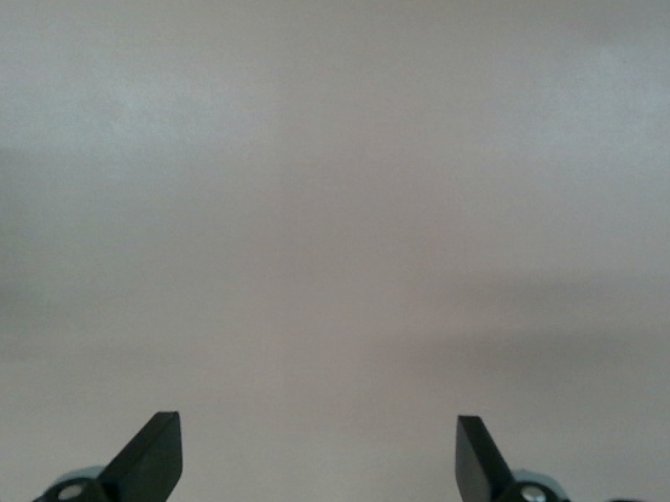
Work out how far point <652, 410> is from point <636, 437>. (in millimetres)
38
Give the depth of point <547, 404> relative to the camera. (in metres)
0.548
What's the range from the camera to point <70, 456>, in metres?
0.572
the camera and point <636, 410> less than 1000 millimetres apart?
yes
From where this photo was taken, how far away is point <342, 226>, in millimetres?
531
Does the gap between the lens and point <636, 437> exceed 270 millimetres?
yes
